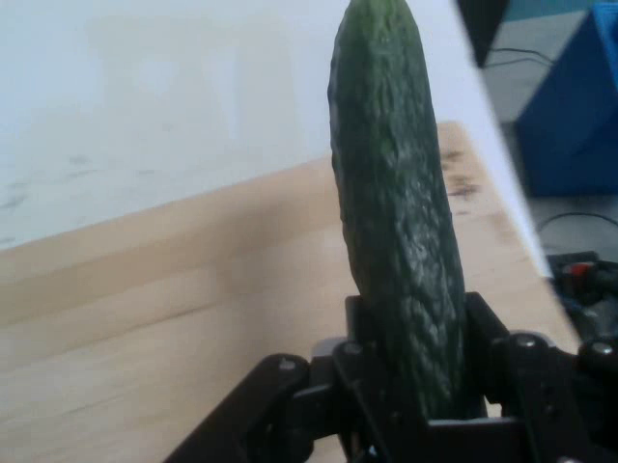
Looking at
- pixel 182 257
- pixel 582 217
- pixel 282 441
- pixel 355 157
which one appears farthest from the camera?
pixel 582 217

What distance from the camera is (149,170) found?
1.225ft

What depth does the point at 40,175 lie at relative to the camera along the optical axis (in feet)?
1.198

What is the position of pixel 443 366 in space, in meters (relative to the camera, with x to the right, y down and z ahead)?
(0.034, 0.034, 0.147)

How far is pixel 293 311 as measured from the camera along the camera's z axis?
338 millimetres

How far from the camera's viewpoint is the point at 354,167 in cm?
15.7

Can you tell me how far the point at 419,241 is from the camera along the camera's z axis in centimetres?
15.1

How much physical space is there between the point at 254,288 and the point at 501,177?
0.580 feet

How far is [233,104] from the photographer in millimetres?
395

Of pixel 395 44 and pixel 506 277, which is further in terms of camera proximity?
pixel 506 277

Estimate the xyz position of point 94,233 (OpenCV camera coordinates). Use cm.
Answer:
(-12.7, 0.2, 34.7)

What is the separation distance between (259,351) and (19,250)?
0.151m

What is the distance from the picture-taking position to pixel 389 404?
0.110 m

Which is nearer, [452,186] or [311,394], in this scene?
[311,394]

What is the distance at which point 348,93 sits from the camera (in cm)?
15.8

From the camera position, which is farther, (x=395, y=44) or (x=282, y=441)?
(x=395, y=44)

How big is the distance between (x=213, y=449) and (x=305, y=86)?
329 millimetres

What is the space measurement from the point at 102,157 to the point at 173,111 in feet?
0.181

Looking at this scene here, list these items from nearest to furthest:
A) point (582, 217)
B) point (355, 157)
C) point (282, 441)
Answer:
point (282, 441) → point (355, 157) → point (582, 217)

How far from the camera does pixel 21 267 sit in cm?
33.8

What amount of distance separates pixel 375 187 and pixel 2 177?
0.293 metres

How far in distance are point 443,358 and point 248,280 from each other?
0.677 feet

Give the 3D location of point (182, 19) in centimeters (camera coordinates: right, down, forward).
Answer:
(-9.1, -15.1, 41.9)
